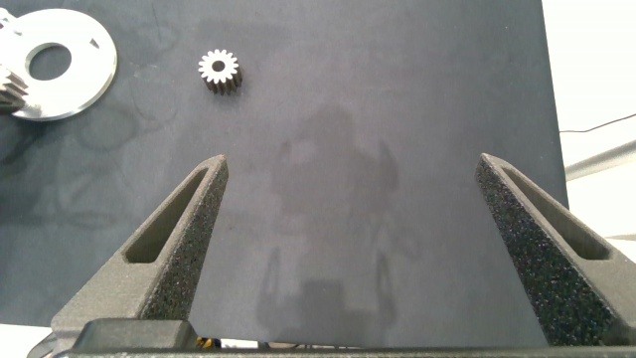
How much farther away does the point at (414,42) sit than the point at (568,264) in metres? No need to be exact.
0.32
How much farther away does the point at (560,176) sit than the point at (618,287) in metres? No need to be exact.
0.30
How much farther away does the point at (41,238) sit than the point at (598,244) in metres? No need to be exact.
0.24
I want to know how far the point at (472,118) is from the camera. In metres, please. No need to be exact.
0.38
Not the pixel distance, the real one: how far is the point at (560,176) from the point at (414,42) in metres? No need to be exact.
0.23
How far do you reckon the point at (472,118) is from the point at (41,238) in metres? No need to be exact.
0.48
